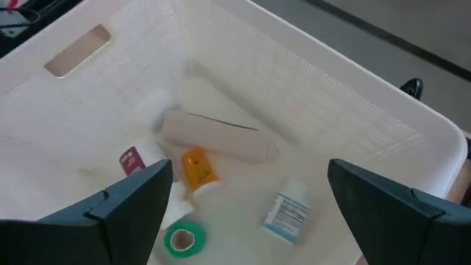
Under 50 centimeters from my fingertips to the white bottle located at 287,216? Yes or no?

yes

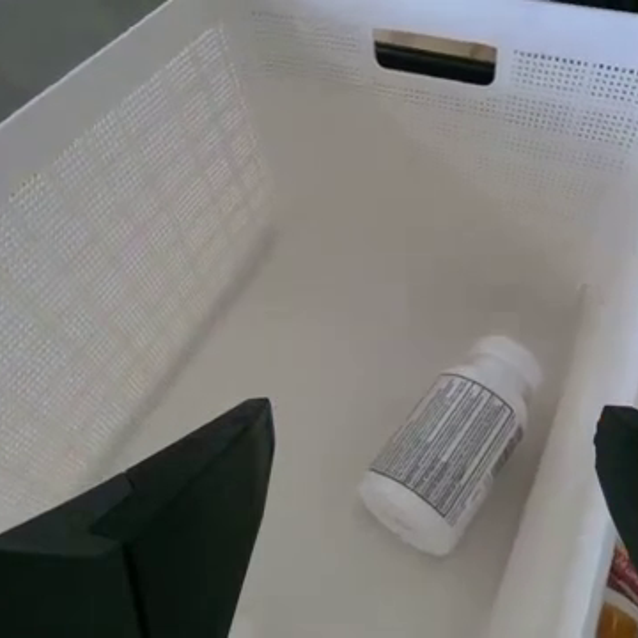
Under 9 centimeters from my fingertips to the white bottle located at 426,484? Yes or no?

no

